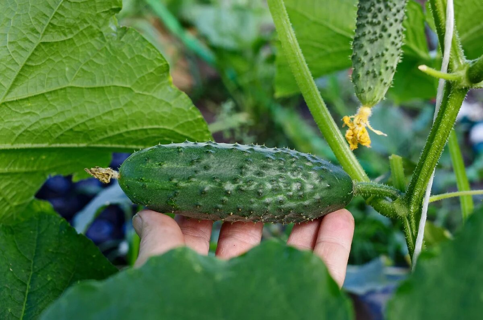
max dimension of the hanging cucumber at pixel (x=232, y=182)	13 cm
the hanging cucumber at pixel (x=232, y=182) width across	4 cm
